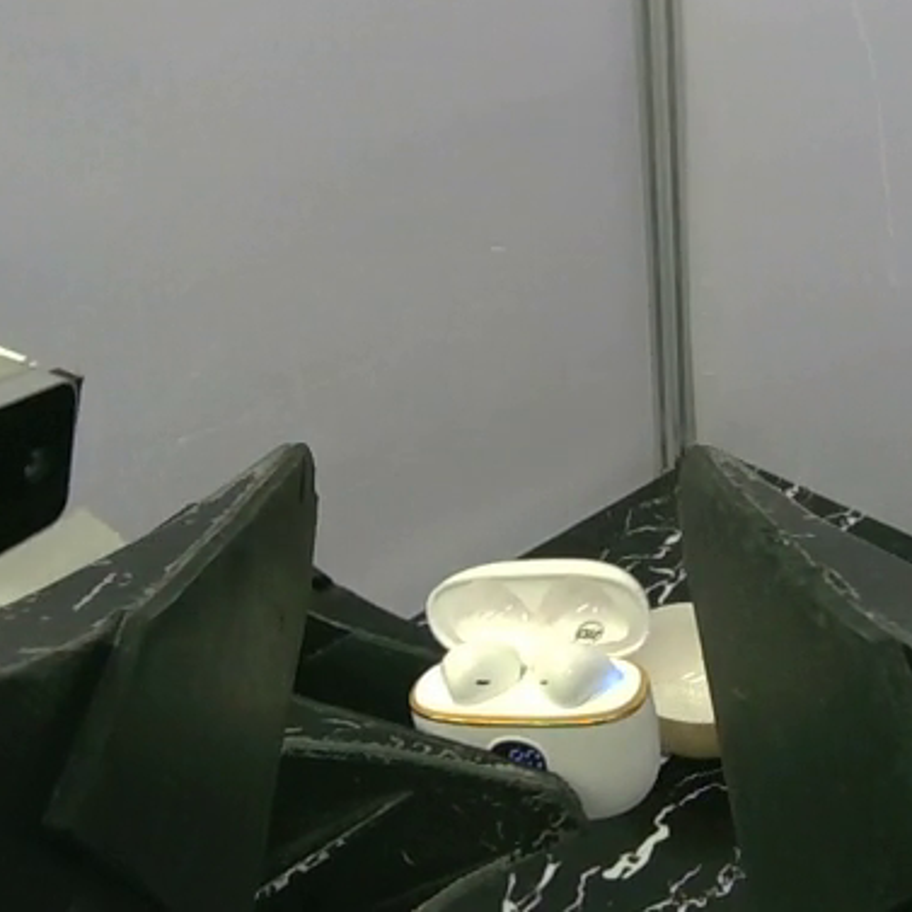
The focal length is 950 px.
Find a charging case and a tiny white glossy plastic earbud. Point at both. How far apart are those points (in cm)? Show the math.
Charging case: at (543, 603), depth ≈ 21.6 cm
Tiny white glossy plastic earbud: at (482, 671), depth ≈ 20.6 cm
Offset across the image ≈ 1.8 cm
Depth offset = 21.6 - 20.6 = 1.0 cm
Straight-line distance = sqrt(offset across the image^2 + depth offset^2) = sqrt(1.8^2 + 1.0^2) = 2.1 cm
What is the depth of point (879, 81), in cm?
71.4
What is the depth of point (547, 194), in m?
0.837
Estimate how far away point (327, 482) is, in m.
0.775
